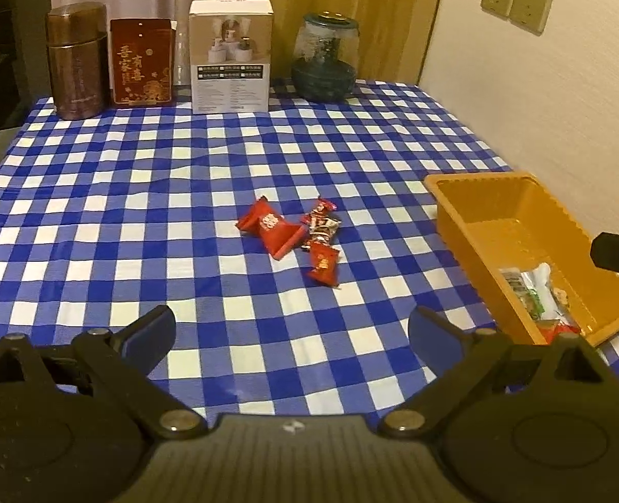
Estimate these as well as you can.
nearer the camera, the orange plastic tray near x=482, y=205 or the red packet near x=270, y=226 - The red packet.
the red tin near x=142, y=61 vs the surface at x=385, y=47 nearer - The red tin near x=142, y=61.
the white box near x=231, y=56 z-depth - 56.0 cm.
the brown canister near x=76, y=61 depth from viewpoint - 49.7 cm.
